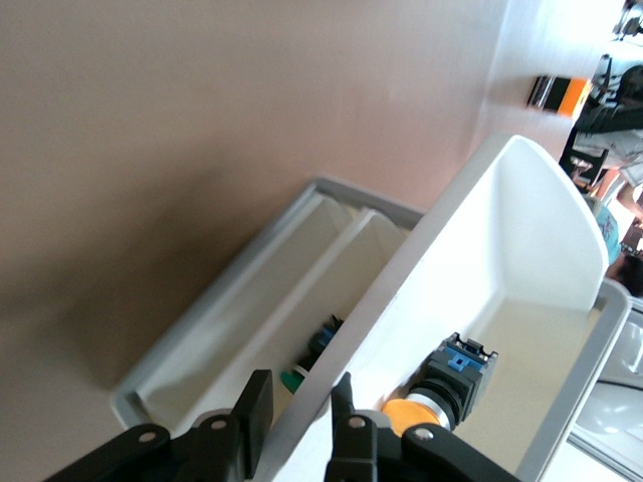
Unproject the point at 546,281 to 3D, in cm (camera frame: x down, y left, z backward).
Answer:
(2.6, -15.8, -27.5)

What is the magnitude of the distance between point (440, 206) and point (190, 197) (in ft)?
0.69

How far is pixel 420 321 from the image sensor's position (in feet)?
0.76

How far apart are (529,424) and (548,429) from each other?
2.2cm

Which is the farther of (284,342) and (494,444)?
(284,342)

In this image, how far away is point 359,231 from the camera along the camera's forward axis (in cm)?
34.9

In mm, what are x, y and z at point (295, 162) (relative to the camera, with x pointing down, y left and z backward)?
(-83, 29, -387)

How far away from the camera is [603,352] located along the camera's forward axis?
0.791 ft

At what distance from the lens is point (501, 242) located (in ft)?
0.88

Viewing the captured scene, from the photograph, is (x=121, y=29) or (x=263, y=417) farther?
(x=121, y=29)

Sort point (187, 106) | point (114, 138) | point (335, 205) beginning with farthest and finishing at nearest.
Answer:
point (335, 205)
point (187, 106)
point (114, 138)

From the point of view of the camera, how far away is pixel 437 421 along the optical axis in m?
0.21

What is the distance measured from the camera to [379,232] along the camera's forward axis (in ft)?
1.20

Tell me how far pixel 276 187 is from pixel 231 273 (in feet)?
0.31

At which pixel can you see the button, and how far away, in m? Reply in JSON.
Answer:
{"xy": [442, 395], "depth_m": 0.224}

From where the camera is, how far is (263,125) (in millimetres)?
339

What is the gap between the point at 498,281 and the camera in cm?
29.4
